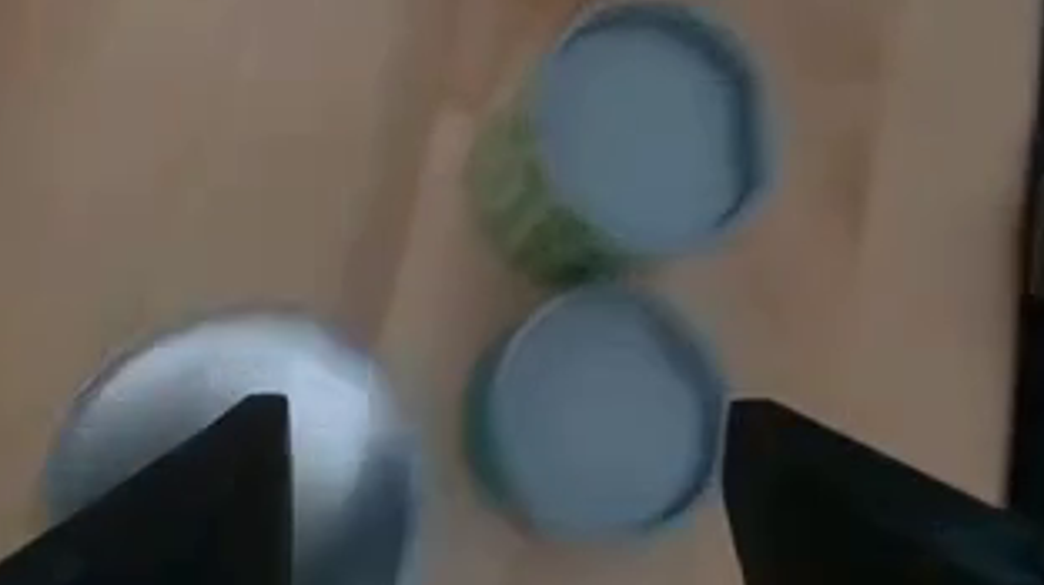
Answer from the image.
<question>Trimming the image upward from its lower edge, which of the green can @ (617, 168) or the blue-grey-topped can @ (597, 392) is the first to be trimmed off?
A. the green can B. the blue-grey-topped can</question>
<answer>B</answer>
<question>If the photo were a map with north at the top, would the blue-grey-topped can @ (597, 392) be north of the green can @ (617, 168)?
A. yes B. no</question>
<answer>B</answer>
